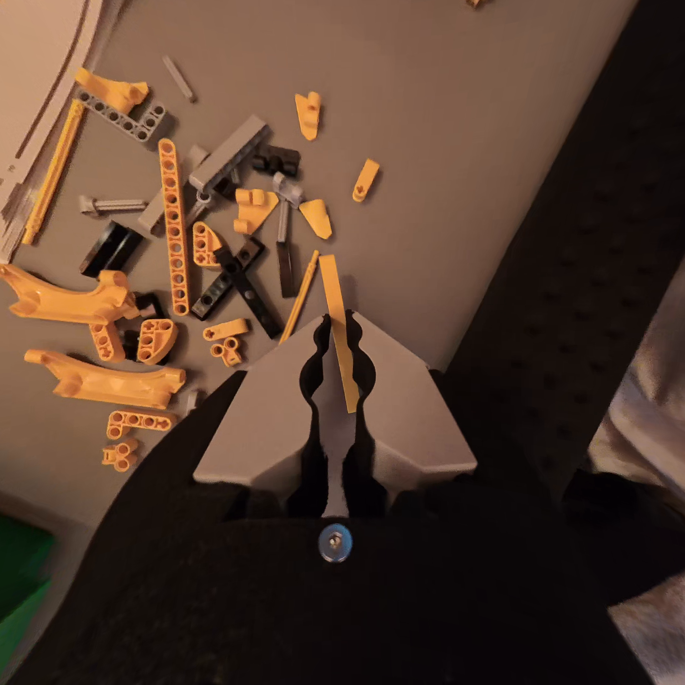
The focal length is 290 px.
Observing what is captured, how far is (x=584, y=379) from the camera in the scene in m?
0.170

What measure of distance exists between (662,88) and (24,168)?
355 millimetres

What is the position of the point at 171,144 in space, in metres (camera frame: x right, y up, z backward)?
(-0.087, 0.101, -0.146)

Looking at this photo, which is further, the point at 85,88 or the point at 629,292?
the point at 629,292

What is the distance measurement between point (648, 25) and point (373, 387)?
0.905 feet

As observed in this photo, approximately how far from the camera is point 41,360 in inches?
5.55

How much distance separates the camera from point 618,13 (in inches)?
7.24

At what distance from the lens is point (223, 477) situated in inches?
2.51

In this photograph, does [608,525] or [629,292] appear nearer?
[629,292]

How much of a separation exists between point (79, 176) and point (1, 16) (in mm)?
82

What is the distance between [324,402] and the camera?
174 mm

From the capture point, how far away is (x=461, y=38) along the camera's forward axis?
17.4 centimetres

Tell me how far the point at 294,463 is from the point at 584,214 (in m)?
0.208

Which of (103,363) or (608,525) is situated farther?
(608,525)

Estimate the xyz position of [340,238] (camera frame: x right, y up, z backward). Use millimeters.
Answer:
(-1, 62, -172)

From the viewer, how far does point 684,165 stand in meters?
0.170

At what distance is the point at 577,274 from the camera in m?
0.167

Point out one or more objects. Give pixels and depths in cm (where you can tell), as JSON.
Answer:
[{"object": "grey desk", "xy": [426, 122], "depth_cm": 17.4}, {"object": "grey L-shaped beam", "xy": [124, 118], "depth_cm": 14.9}, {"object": "thin yellow strip", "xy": [336, 326]}, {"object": "thin yellow rod", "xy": [301, 294], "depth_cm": 16.6}, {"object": "grey block", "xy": [228, 157], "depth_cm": 15.0}]
